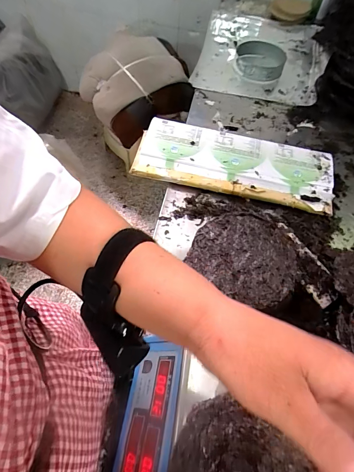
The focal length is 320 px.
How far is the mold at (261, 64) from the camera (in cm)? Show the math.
Opposite edges: (235, 60), (286, 60)
Physical size ≈ 17.9 cm
Size in the image = 286 - 235 = 51 px
Distance = focal length · physical size / size in the image = 320 · 17.9 / 51 = 112.3 cm
